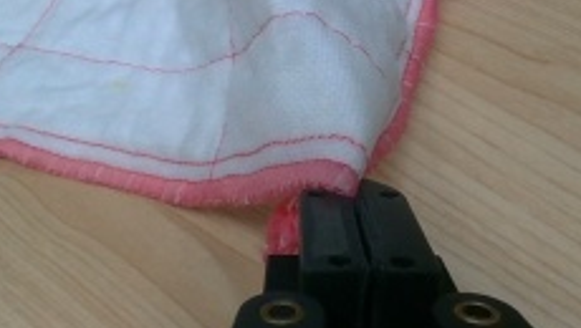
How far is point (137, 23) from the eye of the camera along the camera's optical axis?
0.669ft

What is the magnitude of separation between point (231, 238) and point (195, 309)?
0.073 feet

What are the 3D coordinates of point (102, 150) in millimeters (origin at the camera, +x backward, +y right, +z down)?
(-172, -59, -4)

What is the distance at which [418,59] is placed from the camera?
0.618 feet

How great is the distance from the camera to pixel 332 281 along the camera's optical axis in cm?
7.8

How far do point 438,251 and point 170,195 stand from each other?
0.078m

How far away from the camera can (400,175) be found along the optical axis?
0.164 metres

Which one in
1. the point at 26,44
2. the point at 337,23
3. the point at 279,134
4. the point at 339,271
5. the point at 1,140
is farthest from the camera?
the point at 26,44

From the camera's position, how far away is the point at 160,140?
172 millimetres

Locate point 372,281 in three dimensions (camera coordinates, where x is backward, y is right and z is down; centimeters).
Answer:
(-8.0, 1.2, 1.7)

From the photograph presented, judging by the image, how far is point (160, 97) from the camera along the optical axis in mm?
183

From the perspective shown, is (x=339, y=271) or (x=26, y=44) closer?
(x=339, y=271)

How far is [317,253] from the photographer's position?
8.3cm

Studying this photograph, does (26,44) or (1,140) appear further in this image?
(26,44)

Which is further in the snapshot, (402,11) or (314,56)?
(402,11)

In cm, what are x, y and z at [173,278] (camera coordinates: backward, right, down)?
(-14.7, -3.2, 3.1)

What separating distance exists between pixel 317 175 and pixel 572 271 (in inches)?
3.19

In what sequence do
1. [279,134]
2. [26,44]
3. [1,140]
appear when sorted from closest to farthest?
[279,134] → [1,140] → [26,44]

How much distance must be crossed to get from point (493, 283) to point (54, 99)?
15.0 cm

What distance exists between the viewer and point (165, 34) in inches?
7.84

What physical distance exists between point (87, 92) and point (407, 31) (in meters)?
0.111

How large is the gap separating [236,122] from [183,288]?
0.050 m

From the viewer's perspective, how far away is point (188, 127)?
0.571 feet
